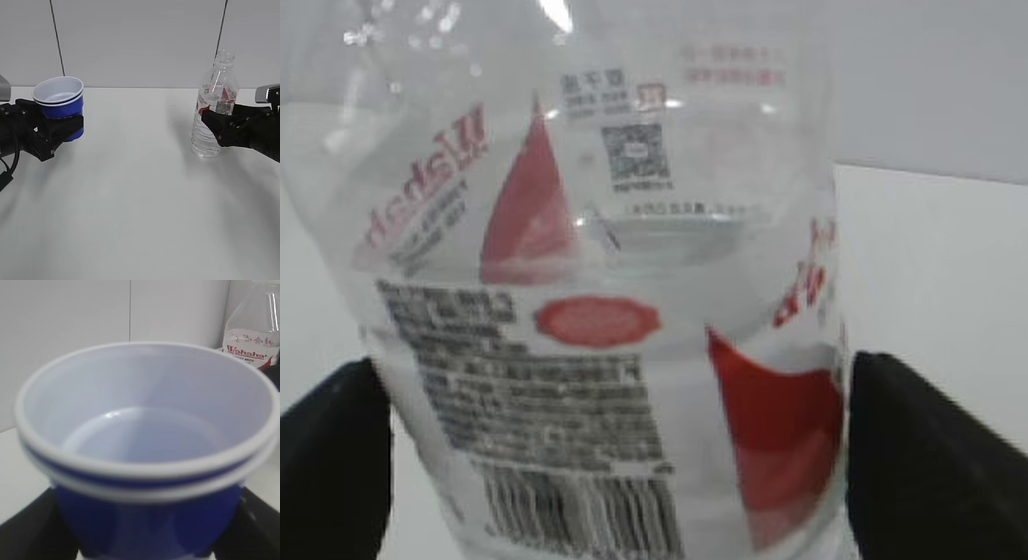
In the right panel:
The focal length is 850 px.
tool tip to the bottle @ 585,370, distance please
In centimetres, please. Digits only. 2.5
